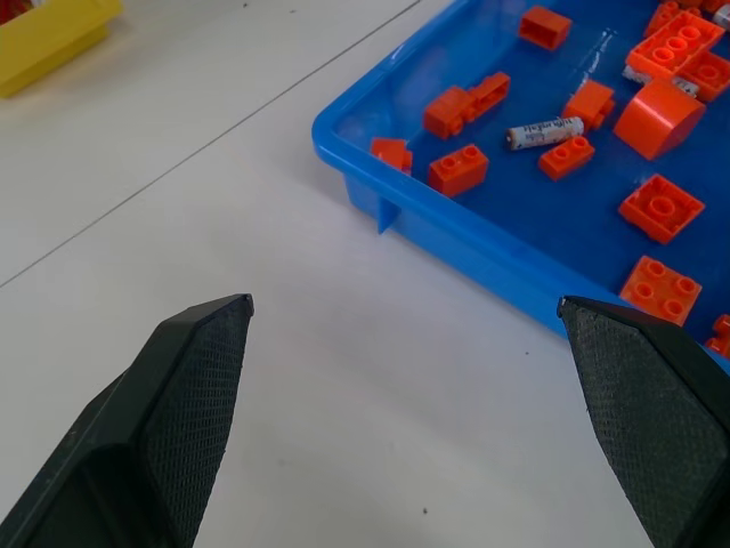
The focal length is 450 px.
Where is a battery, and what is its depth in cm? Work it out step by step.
Location: (559, 130)
Opposite edges: (507, 141), (583, 125)
Apparent size = √((583 - 507)² + (141 - 125)²) = 78 px
True size ≈ 4.7 cm
Distance from the camera = focal length × true size / apparent size = 450 × 4.7 / 78 = 27.1 cm
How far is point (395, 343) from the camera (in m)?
0.222
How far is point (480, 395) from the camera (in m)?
0.207
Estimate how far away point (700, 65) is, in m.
0.290
